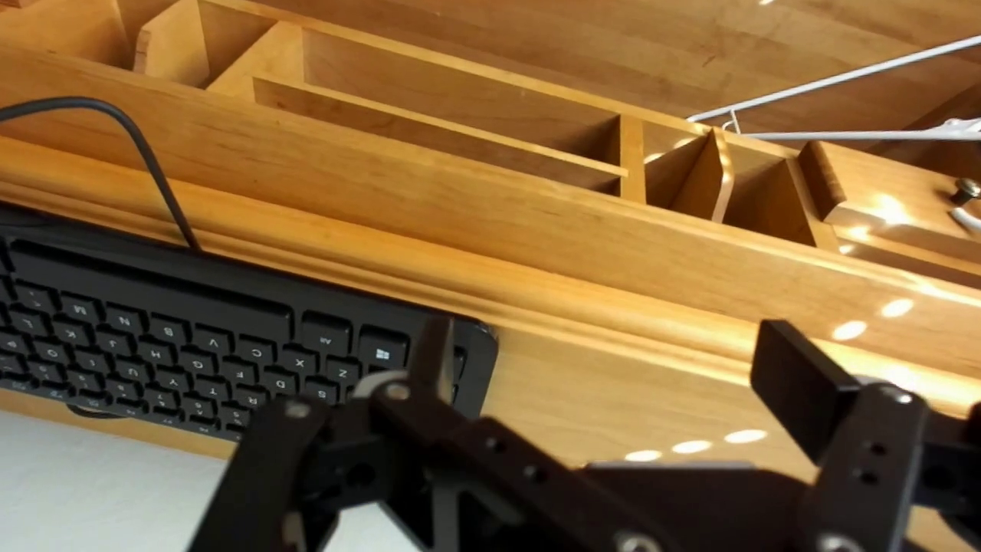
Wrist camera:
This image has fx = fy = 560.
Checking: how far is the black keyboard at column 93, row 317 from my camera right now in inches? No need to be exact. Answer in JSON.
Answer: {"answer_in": 9}
